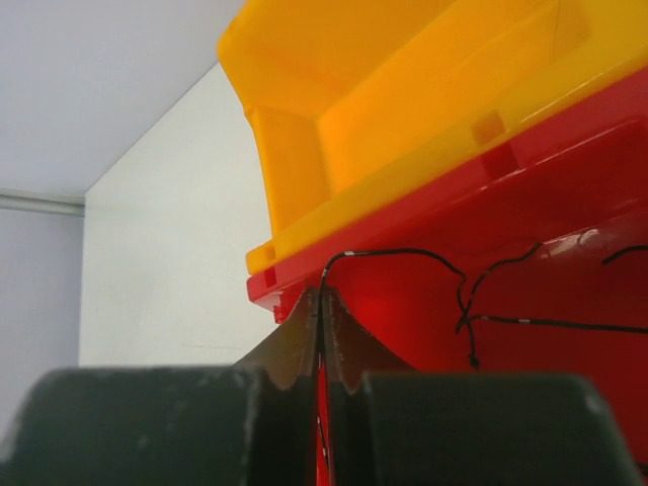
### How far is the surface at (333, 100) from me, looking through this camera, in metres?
About 0.233 metres

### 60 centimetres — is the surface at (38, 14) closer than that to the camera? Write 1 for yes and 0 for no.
1

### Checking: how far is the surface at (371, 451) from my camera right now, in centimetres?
About 3.2 centimetres

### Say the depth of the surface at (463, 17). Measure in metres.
About 0.180 metres

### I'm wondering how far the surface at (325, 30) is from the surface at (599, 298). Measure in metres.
About 0.161 metres

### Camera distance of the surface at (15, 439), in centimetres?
About 3.0 centimetres

